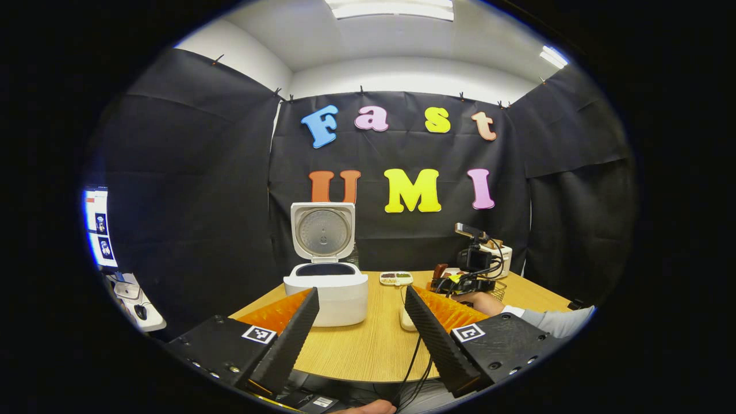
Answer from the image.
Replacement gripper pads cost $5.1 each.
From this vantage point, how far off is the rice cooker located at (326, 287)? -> 36.9 centimeters
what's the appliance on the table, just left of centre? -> a rice cooker
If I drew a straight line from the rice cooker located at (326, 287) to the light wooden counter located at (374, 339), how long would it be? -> 19.4 centimeters
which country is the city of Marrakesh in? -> Morocco
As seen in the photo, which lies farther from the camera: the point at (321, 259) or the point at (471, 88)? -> The point at (471, 88)
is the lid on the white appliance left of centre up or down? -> The lid is up, so it's open.
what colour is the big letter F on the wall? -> blue
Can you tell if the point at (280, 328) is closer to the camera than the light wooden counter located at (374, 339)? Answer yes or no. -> Yes
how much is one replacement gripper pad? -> One replacement gripper pad costs $5.1.
